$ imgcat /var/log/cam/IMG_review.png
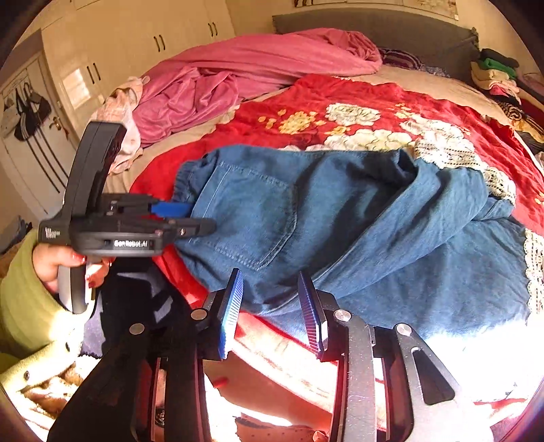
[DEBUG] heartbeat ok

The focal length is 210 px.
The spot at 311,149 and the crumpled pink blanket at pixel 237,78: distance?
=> About 20.8 inches
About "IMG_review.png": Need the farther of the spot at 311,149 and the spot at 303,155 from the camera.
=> The spot at 311,149
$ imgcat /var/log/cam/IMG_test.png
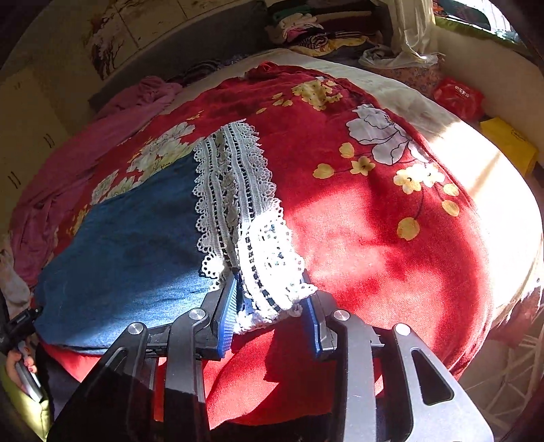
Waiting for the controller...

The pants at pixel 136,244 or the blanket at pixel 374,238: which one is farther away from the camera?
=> The pants
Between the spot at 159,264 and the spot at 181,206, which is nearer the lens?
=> The spot at 159,264
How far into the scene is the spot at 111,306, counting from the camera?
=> About 5.8 inches
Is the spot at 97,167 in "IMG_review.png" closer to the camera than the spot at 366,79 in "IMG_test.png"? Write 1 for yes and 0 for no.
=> 1
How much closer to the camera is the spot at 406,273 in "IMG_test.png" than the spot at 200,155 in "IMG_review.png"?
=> 10.3 inches
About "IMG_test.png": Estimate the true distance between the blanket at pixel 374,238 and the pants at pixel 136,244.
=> About 8.3 inches
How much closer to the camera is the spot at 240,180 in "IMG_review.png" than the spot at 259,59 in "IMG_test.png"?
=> 28.9 inches
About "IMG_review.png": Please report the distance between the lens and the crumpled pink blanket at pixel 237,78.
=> About 23.5 inches
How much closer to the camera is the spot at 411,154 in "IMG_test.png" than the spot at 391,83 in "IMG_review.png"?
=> 13.5 inches
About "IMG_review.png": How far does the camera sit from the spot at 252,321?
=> About 6.6 inches
